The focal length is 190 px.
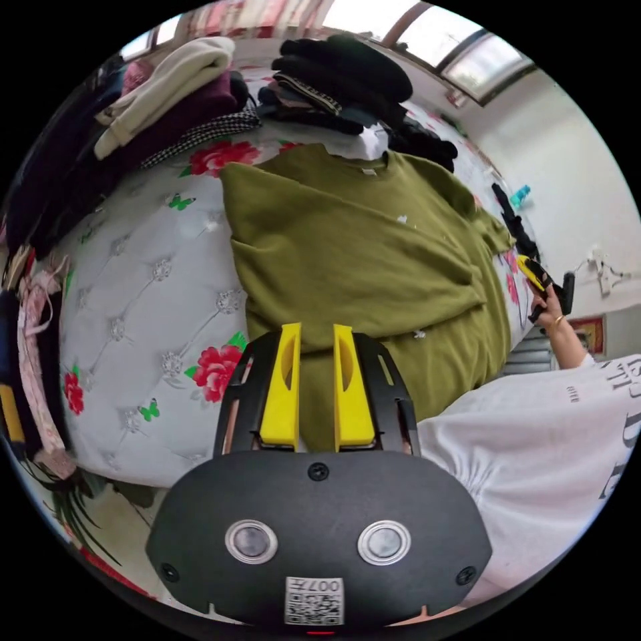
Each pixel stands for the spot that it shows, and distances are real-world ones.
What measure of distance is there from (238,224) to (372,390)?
0.722ft

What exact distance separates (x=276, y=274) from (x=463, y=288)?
1.184 ft

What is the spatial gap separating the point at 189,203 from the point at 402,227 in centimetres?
36.2

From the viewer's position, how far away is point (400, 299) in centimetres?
27.4

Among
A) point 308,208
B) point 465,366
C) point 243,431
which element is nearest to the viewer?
point 243,431

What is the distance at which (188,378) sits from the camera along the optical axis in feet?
0.625

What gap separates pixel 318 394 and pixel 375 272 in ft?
0.612

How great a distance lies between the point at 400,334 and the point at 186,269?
1.044 ft

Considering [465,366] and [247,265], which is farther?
[465,366]

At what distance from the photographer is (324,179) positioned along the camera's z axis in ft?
0.880

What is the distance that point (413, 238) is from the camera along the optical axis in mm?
294

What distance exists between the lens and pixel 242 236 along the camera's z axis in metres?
0.193

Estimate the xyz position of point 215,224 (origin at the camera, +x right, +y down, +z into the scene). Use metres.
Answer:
(-0.154, -0.146, 0.222)

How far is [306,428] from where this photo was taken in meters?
0.207

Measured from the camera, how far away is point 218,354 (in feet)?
0.675

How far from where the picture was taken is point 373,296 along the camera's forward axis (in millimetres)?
259

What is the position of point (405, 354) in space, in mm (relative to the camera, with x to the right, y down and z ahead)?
(127, 43, 266)

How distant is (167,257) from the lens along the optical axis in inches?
7.82

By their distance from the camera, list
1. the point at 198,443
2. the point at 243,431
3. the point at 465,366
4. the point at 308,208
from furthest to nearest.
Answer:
the point at 465,366 → the point at 308,208 → the point at 198,443 → the point at 243,431

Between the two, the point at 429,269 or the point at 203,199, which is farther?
the point at 429,269

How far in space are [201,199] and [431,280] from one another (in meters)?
0.411

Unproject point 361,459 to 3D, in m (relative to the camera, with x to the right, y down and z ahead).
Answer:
(0.012, 0.041, 0.049)

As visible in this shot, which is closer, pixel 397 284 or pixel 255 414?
pixel 255 414
